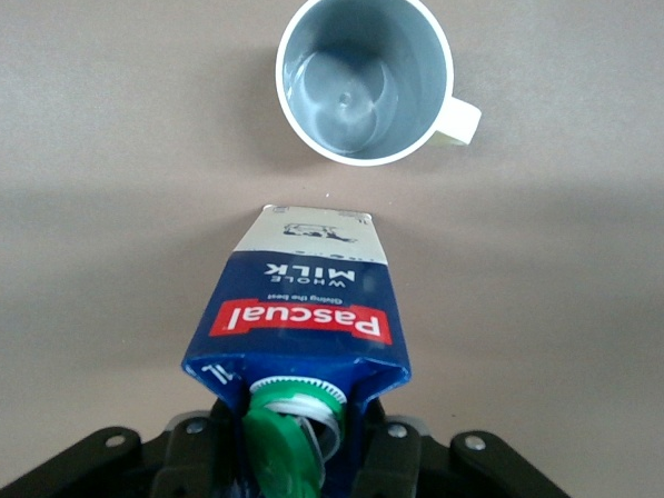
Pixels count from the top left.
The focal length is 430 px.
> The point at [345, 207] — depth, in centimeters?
30.5 centimeters.
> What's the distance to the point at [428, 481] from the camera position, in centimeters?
10.6 centimeters.
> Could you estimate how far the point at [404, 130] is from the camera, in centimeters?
24.6 centimeters.
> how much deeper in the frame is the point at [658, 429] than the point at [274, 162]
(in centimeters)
7.1 centimeters.
